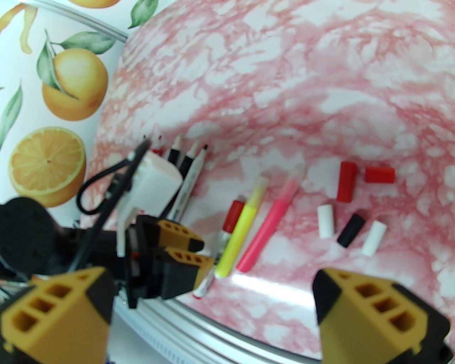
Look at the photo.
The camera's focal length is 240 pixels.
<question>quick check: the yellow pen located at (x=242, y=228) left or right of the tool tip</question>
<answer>right</answer>
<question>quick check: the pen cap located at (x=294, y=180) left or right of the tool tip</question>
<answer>right</answer>
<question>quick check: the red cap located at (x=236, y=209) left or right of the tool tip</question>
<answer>right</answer>
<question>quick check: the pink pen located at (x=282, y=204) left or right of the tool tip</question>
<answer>right</answer>
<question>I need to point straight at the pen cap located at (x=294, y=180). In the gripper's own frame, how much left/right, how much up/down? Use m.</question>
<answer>0.079 metres right, then 0.029 metres down</answer>
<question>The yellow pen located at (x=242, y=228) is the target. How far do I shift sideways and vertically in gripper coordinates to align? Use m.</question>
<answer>0.030 metres right, then 0.090 metres down</answer>
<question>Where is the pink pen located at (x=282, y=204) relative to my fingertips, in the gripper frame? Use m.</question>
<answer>0.067 metres right, then 0.052 metres down, then 0.135 metres forward</answer>
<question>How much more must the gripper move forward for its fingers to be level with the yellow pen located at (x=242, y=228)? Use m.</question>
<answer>0.145 metres</answer>
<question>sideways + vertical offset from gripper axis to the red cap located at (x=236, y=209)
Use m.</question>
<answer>0.023 metres right, then 0.077 metres down</answer>
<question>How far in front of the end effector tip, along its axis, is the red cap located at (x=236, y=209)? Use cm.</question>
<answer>16.3 centimetres</answer>
